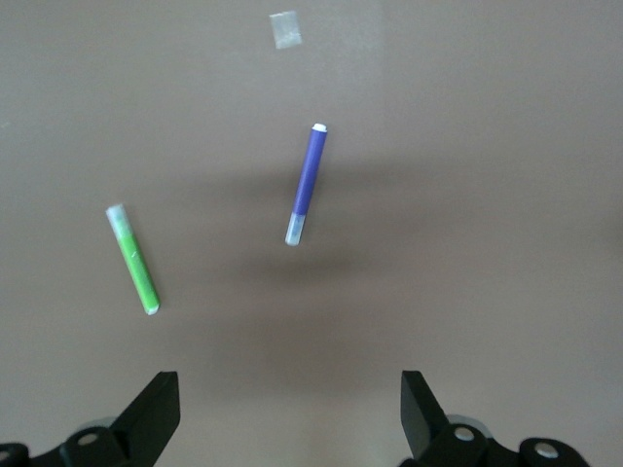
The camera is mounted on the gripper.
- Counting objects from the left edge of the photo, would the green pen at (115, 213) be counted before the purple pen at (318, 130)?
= yes
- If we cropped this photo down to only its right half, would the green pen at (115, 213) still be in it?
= no
